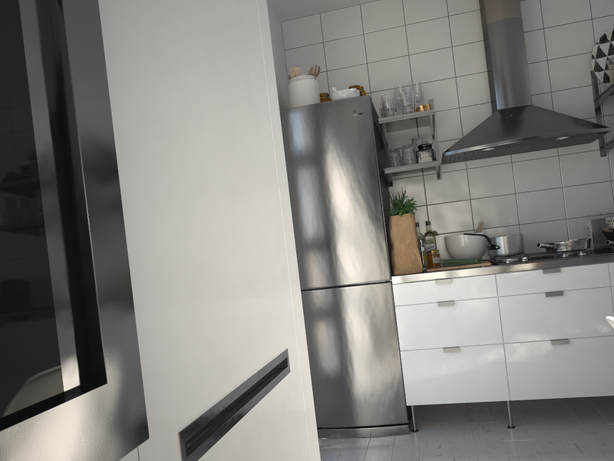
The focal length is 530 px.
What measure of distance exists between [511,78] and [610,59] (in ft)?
1.76

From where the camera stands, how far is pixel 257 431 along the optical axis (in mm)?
810

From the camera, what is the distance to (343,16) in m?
3.48

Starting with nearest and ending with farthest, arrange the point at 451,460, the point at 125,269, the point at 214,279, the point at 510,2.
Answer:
the point at 125,269, the point at 214,279, the point at 451,460, the point at 510,2

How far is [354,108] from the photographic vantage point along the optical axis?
2.81 metres

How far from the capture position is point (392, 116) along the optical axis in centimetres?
300

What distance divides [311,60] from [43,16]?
10.8 ft

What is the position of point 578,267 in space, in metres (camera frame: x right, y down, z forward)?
(1.33, 0.08, 2.59)

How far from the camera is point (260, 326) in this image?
34.6 inches

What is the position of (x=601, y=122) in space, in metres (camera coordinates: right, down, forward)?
(1.74, -0.76, 3.15)

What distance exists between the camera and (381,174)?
2985 mm

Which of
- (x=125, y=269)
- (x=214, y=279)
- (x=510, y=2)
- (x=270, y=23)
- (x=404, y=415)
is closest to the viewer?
(x=125, y=269)

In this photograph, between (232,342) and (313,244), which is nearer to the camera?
(232,342)

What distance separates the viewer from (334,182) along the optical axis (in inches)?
111

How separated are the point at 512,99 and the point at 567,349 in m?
1.42

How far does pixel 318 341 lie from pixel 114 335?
2457 mm

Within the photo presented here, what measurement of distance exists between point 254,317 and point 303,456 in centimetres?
35

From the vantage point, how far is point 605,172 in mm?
3149

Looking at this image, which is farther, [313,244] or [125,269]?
[313,244]

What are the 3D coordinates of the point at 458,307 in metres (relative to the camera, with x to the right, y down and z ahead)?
(0.78, 0.29, 2.72)

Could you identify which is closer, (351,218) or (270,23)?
(351,218)

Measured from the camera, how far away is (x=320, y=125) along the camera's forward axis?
284 centimetres

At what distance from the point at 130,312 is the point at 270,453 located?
46cm
